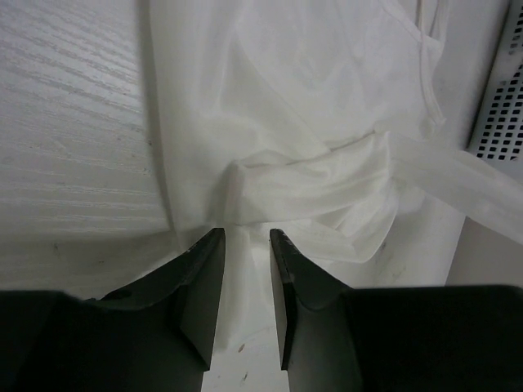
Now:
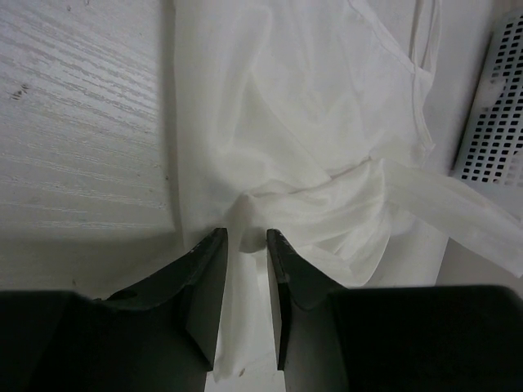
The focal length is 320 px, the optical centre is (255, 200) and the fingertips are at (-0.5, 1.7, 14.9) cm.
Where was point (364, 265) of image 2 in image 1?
[367, 241]
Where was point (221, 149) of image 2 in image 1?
[206, 113]
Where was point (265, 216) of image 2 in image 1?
[257, 187]
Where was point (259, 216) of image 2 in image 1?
[251, 188]
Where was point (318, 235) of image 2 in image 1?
[316, 209]
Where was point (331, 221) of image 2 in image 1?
[331, 195]
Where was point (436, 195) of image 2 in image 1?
[445, 169]
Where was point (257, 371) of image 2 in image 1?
[257, 349]
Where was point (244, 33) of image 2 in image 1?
out of view
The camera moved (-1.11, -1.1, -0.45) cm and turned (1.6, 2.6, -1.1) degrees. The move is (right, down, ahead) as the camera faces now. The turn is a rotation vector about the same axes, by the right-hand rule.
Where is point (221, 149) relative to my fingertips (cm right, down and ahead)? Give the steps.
Match in image 1: (206, 113)
Lens distortion: small
Corrected for the turn = (206, 113) rotated by (-1.6, -2.6, 1.1) degrees = (193, 121)
Parallax in x = 193 − 221 = -28 px
Pixels from centre = 193 − 255 = -62 px
Depth = (focal length × move right − pixels from centre × move ahead) ÷ parallax = (320 × (-1.11) − (-62) × (-0.45)) ÷ (-28) = (-355.2 − 27.9) ÷ (-28) = -383.1 ÷ (-28) = 13.7 cm
Right of the camera = (x − centre x) × depth ÷ focal length = (221 − 255) × 13.7 ÷ 320 = -1.5 cm
Down from the camera = (y − centre y) × depth ÷ focal length = (149 − 200) × 13.7 ÷ 320 = -2.2 cm
From the fingertips = (right, down, depth) − fingertips = (-1.5, -2.2, 13.7) − (-0.5, 1.7, 14.9) = (-1.0, -3.9, -1.2) cm
Between the fingers? no
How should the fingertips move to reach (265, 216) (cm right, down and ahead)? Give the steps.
Match in image 1: (257, 187)
Lens distortion: small
Corrected for the turn = (257, 187) rotated by (-1.6, -2.6, 1.1) degrees = (243, 196)
Parallax in x = 243 − 265 = -22 px
Pixels from centre = 243 − 255 = -12 px
Depth = (focal length × move right − pixels from centre × move ahead) ÷ parallax = (320 × (-1.11) − (-12) × (-0.45)) ÷ (-22) = (-355.2 − 5.4) ÷ (-22) = -360.6 ÷ (-22) = 16.4 cm
Right of the camera = (x − centre x) × depth ÷ focal length = (265 − 255) × 16.4 ÷ 320 = 0.5 cm
Down from the camera = (y − centre y) × depth ÷ focal length = (216 − 200) × 16.4 ÷ 320 = 0.8 cm
From the fingertips = (right, down, depth) − fingertips = (0.5, 0.8, 16.4) − (-0.5, 1.7, 14.9) = (1.0, -0.9, 1.5) cm
Between the fingers? no
